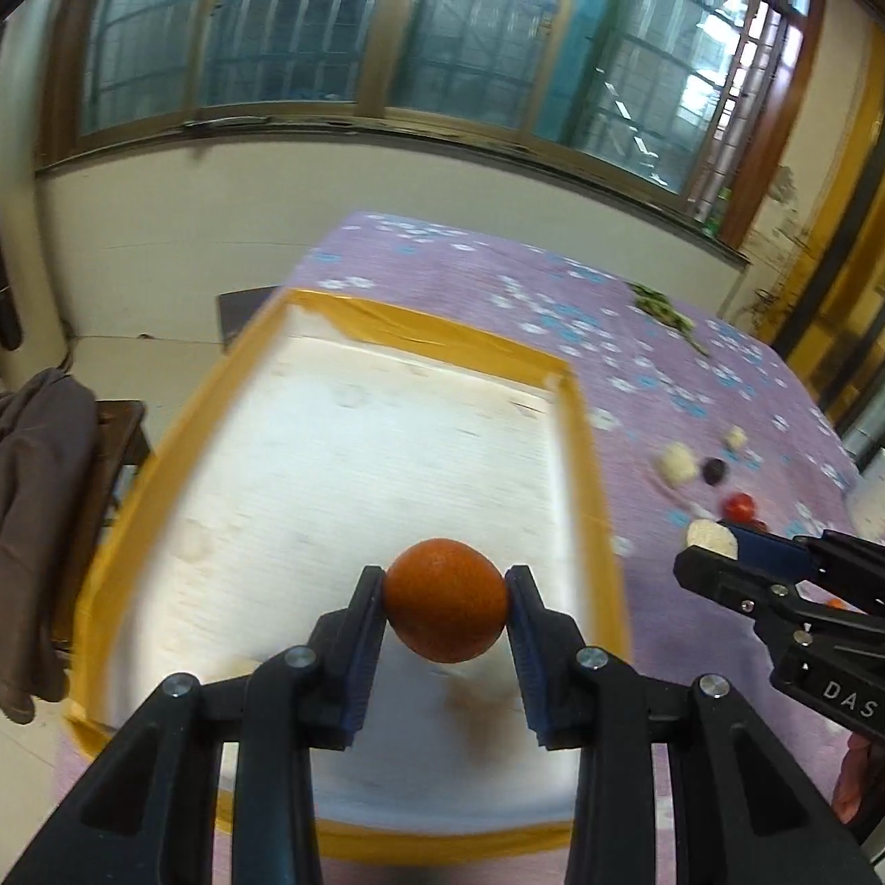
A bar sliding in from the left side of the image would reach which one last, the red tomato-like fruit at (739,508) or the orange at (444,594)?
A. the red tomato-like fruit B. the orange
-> A
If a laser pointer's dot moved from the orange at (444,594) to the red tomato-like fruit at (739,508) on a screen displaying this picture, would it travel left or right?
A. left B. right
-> B
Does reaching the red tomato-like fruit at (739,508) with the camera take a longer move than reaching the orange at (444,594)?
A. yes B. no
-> A
